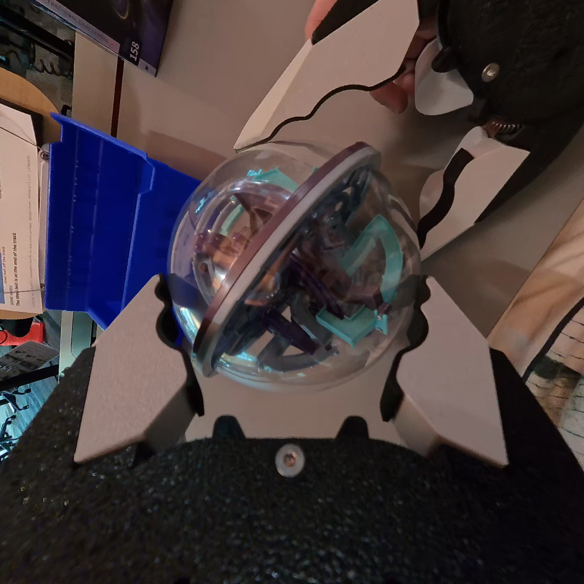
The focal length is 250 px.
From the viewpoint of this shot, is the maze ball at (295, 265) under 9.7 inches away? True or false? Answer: true
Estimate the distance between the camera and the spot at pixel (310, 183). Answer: Estimated at 3.6 inches.
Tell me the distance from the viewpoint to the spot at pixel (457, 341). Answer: Roughly 3.3 inches.
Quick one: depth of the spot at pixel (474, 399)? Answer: About 2.6 inches.
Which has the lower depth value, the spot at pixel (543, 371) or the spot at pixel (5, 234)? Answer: Should be the spot at pixel (543, 371).
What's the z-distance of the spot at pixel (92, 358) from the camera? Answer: Around 3.0 inches.
